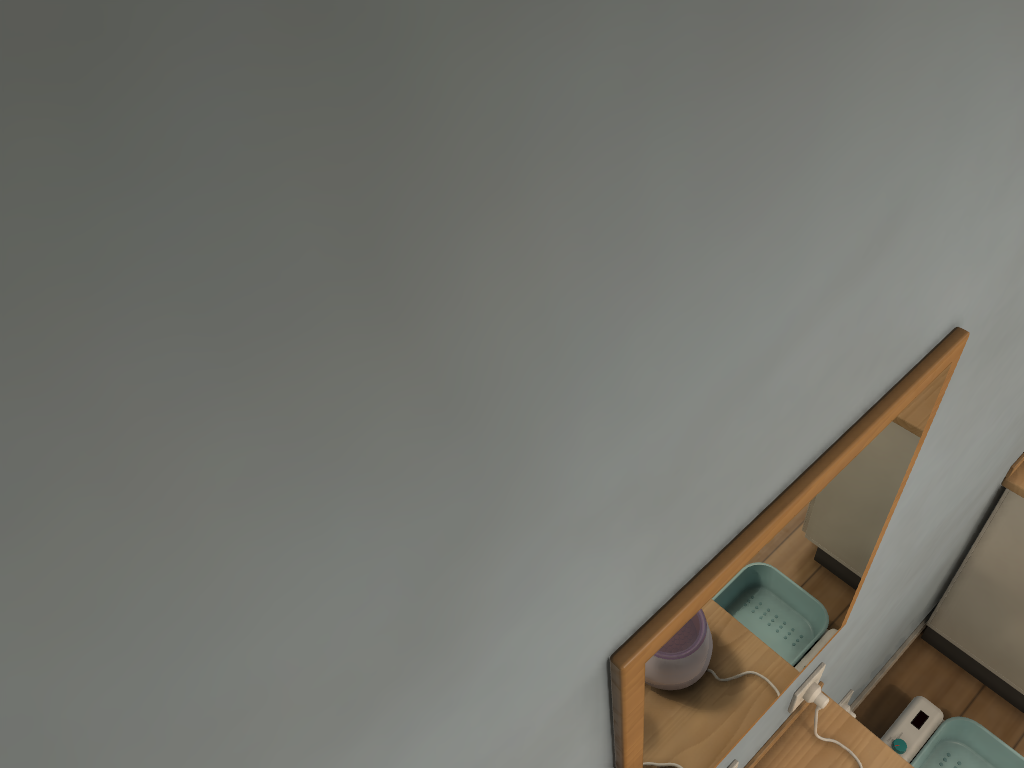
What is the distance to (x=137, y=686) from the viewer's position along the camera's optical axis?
0.291 meters

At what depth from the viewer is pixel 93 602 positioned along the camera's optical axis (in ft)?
0.845

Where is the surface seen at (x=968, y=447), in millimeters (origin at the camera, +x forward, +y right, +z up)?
(1282, 723, -101)

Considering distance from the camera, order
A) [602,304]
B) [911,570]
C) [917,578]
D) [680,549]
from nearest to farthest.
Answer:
1. [602,304]
2. [680,549]
3. [911,570]
4. [917,578]

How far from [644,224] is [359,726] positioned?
290 mm

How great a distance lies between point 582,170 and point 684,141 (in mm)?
61

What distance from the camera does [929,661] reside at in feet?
7.893

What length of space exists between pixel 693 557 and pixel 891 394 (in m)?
0.279

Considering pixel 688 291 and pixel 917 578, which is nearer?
pixel 688 291

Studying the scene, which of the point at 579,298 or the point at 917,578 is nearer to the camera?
the point at 579,298

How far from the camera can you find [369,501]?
1.068ft

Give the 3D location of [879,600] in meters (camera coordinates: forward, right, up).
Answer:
(1.529, 0.694, -0.409)

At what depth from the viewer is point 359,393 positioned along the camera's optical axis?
289 millimetres

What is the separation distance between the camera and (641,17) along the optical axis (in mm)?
285

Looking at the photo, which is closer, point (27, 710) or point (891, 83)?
point (27, 710)

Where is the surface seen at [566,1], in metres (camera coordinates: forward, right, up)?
(0.259, 0.017, 0.122)

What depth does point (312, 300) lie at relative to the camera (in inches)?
9.96

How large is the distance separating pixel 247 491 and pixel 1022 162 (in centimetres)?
69.2

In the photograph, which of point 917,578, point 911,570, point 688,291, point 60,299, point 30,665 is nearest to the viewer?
point 60,299

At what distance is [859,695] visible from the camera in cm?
229.6

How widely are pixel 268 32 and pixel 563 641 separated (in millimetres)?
446

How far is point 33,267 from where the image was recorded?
7.56 inches

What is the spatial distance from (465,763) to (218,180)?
0.457 meters
